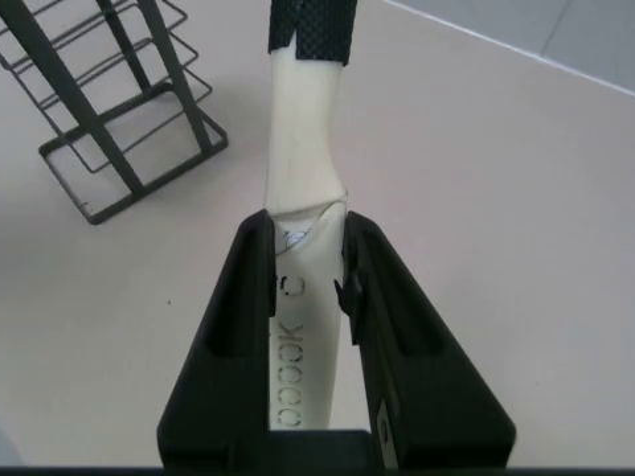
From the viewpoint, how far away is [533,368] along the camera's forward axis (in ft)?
1.007

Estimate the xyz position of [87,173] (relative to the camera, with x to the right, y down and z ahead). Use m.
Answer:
(-0.219, -0.061, 0.393)

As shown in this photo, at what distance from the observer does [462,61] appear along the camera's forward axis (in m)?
0.479

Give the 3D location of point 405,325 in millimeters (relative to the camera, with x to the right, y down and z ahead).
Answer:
(17, 17, 86)

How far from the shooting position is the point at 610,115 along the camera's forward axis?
0.435 m

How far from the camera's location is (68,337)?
1.025ft

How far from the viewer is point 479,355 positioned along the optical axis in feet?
1.020

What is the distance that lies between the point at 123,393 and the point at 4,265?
16.5 centimetres

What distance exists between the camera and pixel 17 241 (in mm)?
357

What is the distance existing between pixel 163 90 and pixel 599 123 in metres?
0.433

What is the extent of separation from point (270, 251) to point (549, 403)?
272mm

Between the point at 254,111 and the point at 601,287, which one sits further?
the point at 254,111

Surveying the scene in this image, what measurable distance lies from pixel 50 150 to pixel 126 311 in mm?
206

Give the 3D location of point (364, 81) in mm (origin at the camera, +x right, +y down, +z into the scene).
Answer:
(48, -166, 462)

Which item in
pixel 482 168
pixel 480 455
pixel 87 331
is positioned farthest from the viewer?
pixel 482 168

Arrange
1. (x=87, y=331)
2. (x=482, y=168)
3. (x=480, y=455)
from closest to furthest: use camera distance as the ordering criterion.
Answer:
(x=480, y=455)
(x=87, y=331)
(x=482, y=168)

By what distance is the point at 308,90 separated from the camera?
9.5 cm

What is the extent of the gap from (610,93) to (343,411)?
0.410 m

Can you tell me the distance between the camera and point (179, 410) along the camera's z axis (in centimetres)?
6.5

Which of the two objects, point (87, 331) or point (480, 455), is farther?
point (87, 331)

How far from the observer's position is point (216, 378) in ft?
0.230

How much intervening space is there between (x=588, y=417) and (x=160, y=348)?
0.954ft

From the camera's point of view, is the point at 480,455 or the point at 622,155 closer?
the point at 480,455
